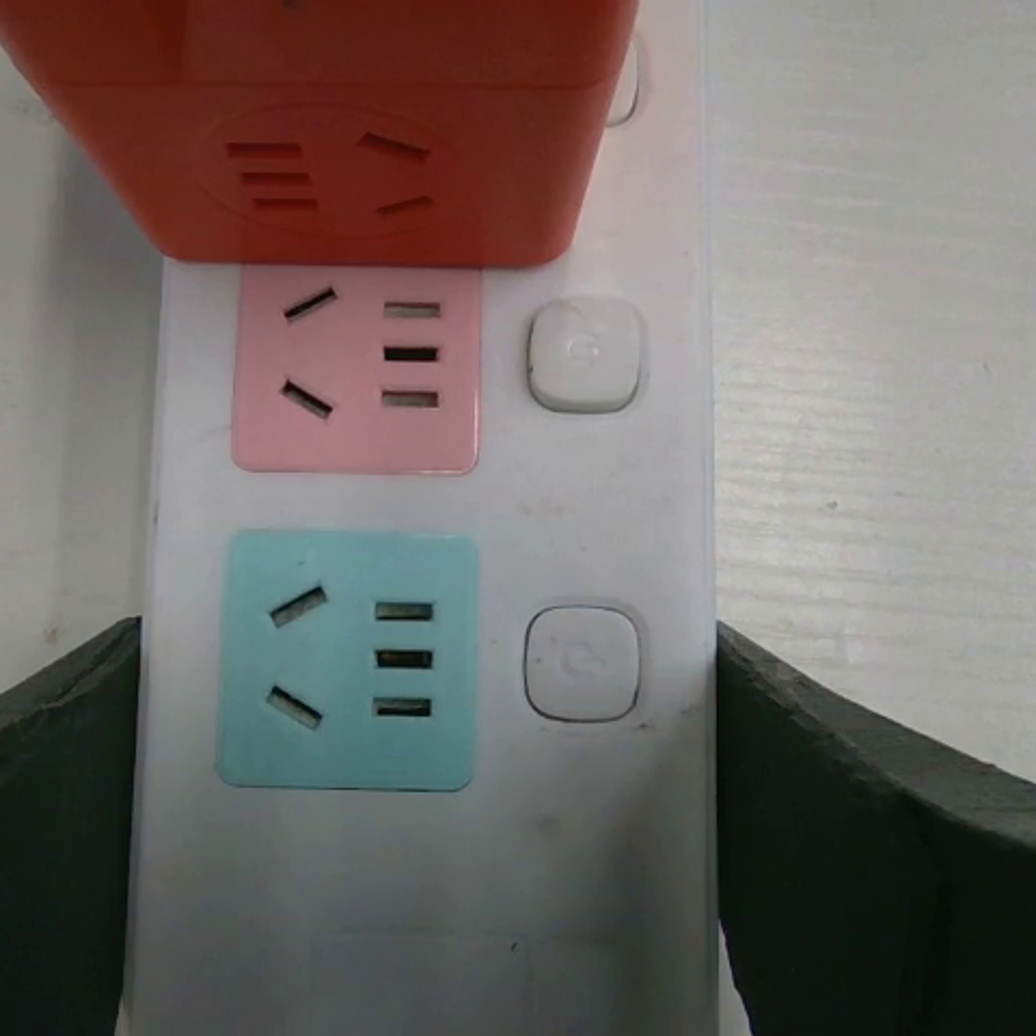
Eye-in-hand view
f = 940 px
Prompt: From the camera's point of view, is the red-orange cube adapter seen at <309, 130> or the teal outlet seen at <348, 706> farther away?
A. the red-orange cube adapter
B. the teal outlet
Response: B.

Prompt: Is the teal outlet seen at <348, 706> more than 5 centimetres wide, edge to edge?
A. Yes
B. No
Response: B.

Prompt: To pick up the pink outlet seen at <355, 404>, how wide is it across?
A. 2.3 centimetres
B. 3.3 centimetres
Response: B.

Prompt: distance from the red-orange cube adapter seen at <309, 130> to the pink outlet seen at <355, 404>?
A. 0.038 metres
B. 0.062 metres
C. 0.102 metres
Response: A.

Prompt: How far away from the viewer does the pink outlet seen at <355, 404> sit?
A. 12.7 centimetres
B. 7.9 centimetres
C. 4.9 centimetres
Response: A.

